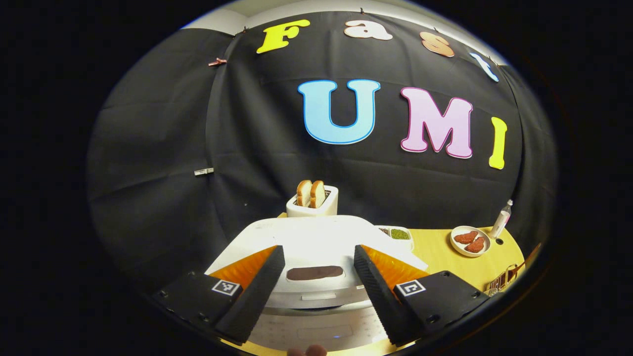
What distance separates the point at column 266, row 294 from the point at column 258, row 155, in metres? The distance of the point at column 266, row 294 from the point at column 258, row 155 is about 0.682 metres.
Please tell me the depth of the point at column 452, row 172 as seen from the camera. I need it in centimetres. From where the picture was taken, the point at column 452, row 172 is about 47.4 centimetres away.
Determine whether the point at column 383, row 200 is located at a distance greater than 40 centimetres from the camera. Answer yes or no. yes
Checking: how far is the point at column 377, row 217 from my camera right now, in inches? The camera is separated from the point at column 377, row 217 by 24.4 inches.
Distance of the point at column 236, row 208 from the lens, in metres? In camera coordinates, the point at column 236, row 208 has a depth of 0.766 metres.
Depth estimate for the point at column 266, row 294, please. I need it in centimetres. The distance between the lens and the point at column 266, row 294 is 8.1 centimetres.
